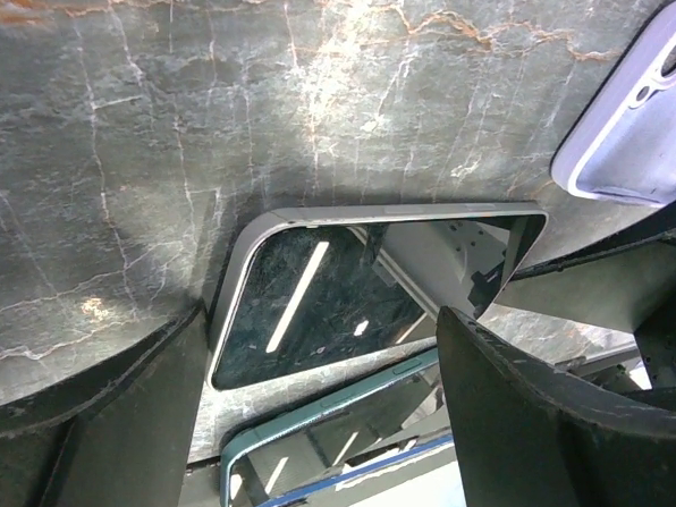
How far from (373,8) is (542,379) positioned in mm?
87

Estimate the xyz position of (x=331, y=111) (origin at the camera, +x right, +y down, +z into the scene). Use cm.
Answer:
(-0.2, -3.6, 12.5)

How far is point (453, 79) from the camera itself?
14.0 cm

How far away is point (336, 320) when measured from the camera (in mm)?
179

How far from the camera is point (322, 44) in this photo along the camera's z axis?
0.366 ft

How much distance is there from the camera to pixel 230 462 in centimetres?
19.9

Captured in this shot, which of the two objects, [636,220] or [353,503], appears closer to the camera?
[636,220]

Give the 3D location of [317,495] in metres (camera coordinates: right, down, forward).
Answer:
(-0.013, 0.150, 0.302)

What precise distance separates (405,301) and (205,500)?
0.139 m

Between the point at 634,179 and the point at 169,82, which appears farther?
the point at 634,179

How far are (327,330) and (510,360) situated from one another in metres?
0.090

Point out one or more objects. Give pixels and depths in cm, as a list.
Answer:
- phone case (669, 107): 21.2 cm

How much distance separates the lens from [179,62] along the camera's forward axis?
98mm

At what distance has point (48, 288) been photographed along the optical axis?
0.115 meters

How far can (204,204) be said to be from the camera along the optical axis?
0.124 metres

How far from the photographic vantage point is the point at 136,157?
0.106 metres

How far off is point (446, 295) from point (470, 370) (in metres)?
0.098

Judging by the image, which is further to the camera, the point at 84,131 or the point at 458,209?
the point at 458,209
